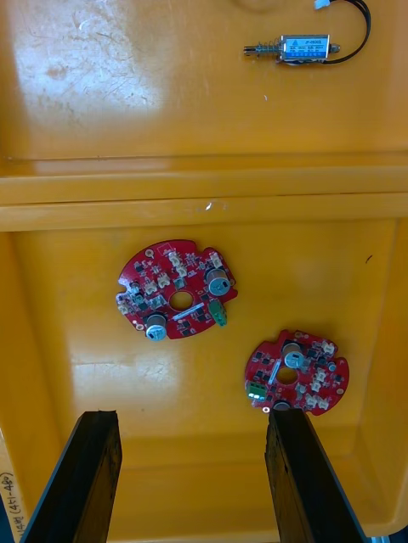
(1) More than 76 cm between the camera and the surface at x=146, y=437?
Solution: No
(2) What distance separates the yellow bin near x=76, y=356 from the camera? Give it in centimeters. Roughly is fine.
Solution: Roughly 29 cm
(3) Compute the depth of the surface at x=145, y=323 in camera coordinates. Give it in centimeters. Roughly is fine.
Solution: Roughly 27 cm
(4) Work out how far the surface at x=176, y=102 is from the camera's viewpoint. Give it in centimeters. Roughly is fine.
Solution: Roughly 23 cm
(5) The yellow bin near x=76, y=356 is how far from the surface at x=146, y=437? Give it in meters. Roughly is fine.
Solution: Roughly 0.11 m
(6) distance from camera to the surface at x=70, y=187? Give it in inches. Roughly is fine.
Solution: Roughly 7 in
